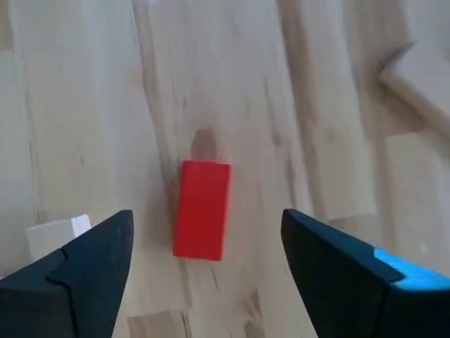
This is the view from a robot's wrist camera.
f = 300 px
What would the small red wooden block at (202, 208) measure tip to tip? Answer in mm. About 60 mm
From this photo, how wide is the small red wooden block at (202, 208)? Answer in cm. About 3.1 cm
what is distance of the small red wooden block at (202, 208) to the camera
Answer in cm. About 19.0 cm
